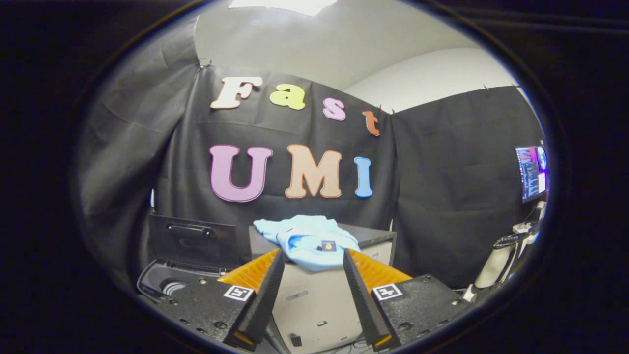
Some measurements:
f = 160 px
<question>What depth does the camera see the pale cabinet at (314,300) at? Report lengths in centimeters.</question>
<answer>28.0</answer>
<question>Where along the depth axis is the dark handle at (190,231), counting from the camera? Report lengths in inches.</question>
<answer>14.5</answer>
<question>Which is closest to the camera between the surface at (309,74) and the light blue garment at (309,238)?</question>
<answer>light blue garment at (309,238)</answer>
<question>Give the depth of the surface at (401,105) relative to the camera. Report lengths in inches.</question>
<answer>49.1</answer>
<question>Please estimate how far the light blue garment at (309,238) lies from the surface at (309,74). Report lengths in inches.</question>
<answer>76.4</answer>
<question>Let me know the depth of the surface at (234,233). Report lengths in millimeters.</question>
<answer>457</answer>
